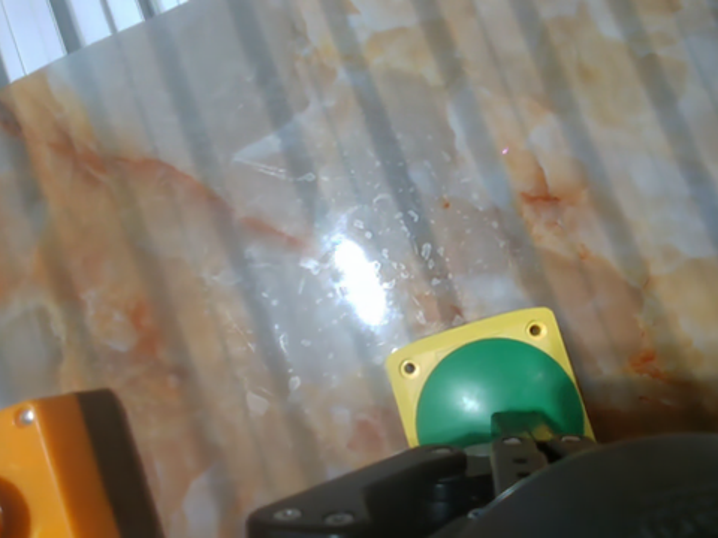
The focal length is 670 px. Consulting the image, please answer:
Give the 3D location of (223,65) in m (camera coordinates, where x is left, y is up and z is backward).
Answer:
(0.070, 0.107, -0.361)

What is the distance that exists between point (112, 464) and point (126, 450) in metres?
0.014

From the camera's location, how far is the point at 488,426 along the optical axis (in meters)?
0.238

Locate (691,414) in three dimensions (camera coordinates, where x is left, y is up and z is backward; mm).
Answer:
(-158, -69, -314)

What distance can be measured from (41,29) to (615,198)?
315 mm

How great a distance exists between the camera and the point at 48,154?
1.208 ft

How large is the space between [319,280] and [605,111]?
0.166 m

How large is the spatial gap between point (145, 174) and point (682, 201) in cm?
27.2

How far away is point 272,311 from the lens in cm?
34.5

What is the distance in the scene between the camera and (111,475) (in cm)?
32.3

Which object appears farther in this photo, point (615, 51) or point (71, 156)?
point (71, 156)

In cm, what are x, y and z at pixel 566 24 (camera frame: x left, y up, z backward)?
(-10.5, 12.4, -33.8)

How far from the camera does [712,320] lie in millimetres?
316

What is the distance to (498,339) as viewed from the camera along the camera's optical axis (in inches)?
9.65

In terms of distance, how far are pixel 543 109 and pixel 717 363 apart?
0.491ft

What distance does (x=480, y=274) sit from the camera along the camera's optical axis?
333mm

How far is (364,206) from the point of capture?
1.128 feet

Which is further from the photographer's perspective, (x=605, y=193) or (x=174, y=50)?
(x=174, y=50)

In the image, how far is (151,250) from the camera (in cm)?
35.6

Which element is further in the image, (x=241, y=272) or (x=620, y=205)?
(x=241, y=272)

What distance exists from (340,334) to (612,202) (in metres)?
0.150
